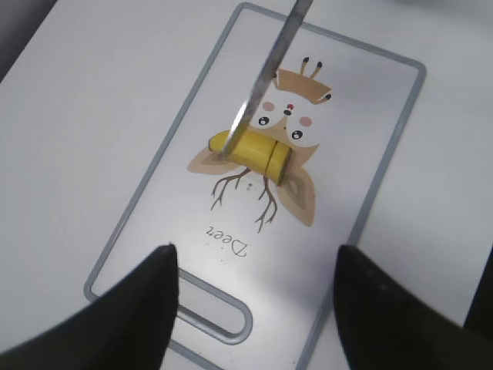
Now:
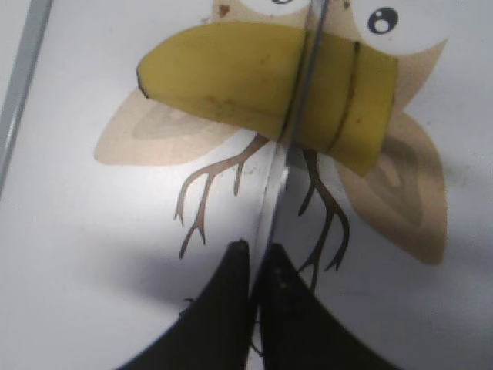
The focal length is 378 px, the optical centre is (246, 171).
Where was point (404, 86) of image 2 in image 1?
[302, 158]
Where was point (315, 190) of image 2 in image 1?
[265, 191]
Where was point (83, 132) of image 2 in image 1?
[185, 160]
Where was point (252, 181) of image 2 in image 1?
[242, 184]
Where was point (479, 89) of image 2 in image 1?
[330, 162]
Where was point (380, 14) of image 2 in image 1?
[296, 132]
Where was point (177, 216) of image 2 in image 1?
[212, 194]
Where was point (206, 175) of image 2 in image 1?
[225, 180]
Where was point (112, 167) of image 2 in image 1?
[192, 173]
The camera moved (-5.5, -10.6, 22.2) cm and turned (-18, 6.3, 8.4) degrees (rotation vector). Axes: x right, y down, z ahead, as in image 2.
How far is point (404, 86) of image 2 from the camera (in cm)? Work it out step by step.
In image 1: (302, 158)
Lens distortion: small
Corrected for the turn = (302, 158) rotated by (18, -6.3, -8.4) degrees = (250, 29)
Parallax in x = 250 - 404 = -154 px
Pixels from centre = 250 - 246 = 4 px
Depth = (focal length · move right - pixels from centre · move ahead) / parallax = (378 · (-5.5) - 4 · 22.2) / (-154) = (-2079 - 88.8) / (-154) = -2167.8 / (-154) = 14.1 cm
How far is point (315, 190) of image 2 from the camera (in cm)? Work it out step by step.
In image 1: (265, 191)
Lens distortion: small
Corrected for the turn = (265, 191) rotated by (18, -6.3, -8.4) degrees = (217, 70)
Parallax in y = 70 - 190 = -120 px
Pixels from centre = 70 - 171 = -101 px
Depth = (focal length · move down - pixels from centre · move ahead) / parallax = (378 · (-10.6) - (-101) · 22.2) / (-120) = (-4006.8 - (-2242.2)) / (-120) = -1764.6 / (-120) = 14.7 cm
